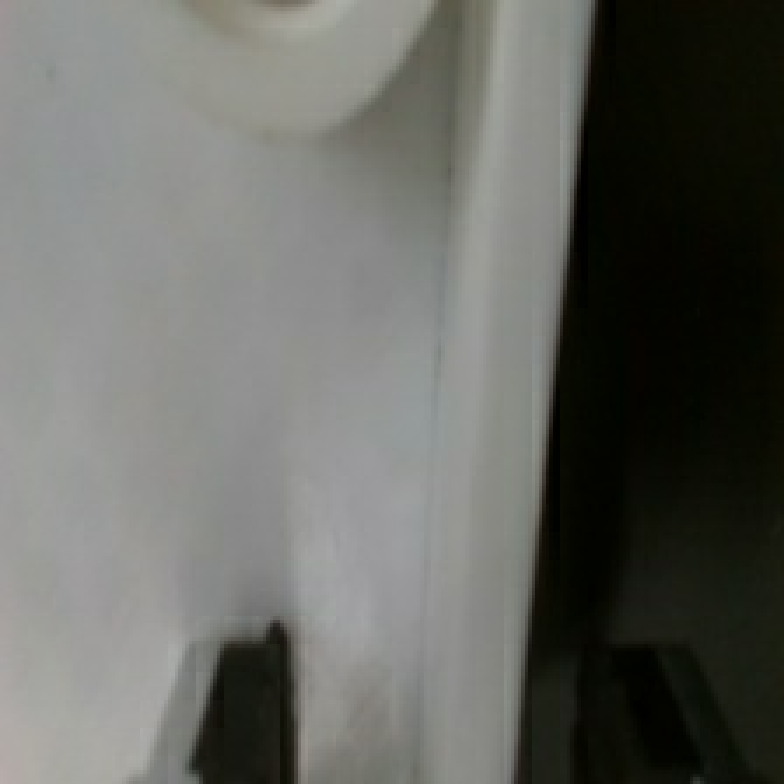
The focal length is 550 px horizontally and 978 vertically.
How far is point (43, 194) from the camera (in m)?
0.07
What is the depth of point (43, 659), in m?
0.08
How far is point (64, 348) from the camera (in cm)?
7.1
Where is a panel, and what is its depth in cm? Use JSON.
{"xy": [246, 386], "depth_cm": 7.4}
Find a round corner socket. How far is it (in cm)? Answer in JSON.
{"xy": [299, 50], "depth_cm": 4.4}
